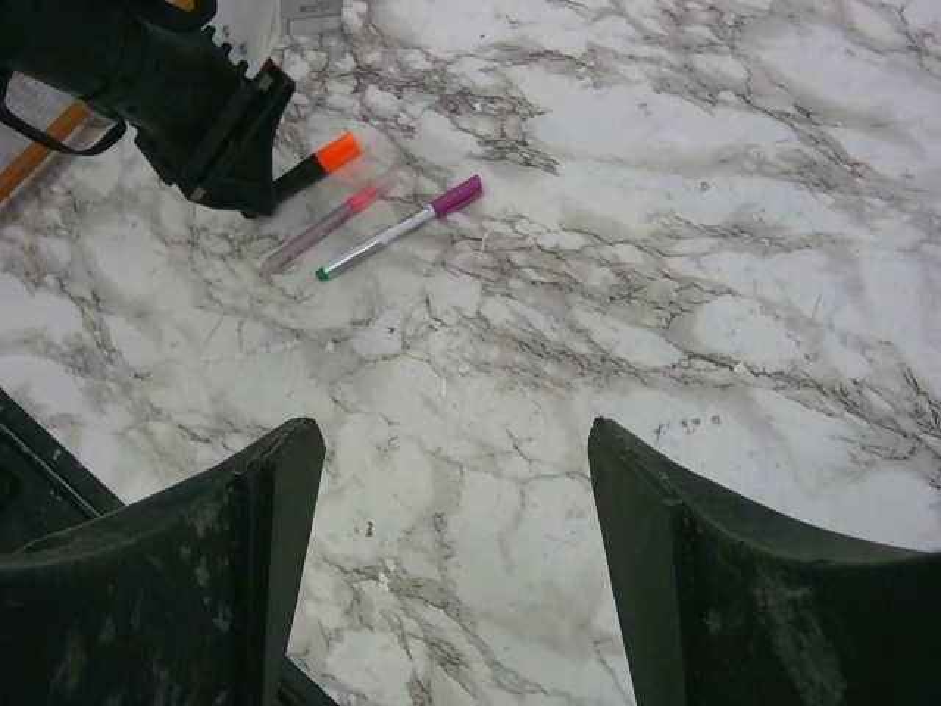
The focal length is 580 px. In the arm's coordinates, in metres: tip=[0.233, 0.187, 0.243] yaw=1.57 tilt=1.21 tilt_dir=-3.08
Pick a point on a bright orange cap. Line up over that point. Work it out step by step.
Bright orange cap: at (341, 150)
Spot straight below the gripper: (528, 508)
Gap right in the picture ~ -0.129 m
Gap up in the picture ~ 0.265 m
Picture right, in the arm's axes = (cos(yaw), sin(yaw)) = (cos(1.57), sin(1.57)) = (0.001, 1.000)
Picture up, in the arm's axes = (-sin(yaw), cos(yaw)) = (-1.000, 0.001)
Move = gap right * picture right + gap up * picture up = -0.129 * (0.001, 1.000) + 0.265 * (-1.000, 0.001) = (-0.265, -0.129) m
Goal = tip + move = (0.233, 0.187) + (-0.265, -0.129) = (-0.032, 0.058) m
Length of the move = sqrt((-0.265)**2 + (-0.129)**2) = 0.295 m
Lined up before moving (within 0.02 m)? 0.295 >= 0.02, so no
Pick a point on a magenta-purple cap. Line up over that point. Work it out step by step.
Magenta-purple cap: at (465, 191)
Spot straight below the gripper: (528, 508)
Gap right in the picture ~ -0.036 m
Gap up in the picture ~ 0.226 m
Picture right, in the arm's axes = (cos(yaw), sin(yaw)) = (cos(1.57), sin(1.57)) = (0.001, 1.000)
Picture up, in the arm's axes = (-sin(yaw), cos(yaw)) = (-1.000, 0.001)
Move = gap right * picture right + gap up * picture up = -0.036 * (0.001, 1.000) + 0.226 * (-1.000, 0.001) = (-0.226, -0.036) m
Goal = tip + move = (0.233, 0.187) + (-0.226, -0.036) = (0.007, 0.151) m
Length of the move = sqrt((-0.226)**2 + (-0.036)**2) = 0.229 m
Lined up before moving (within 0.02 m)? 0.229 >= 0.02, so no
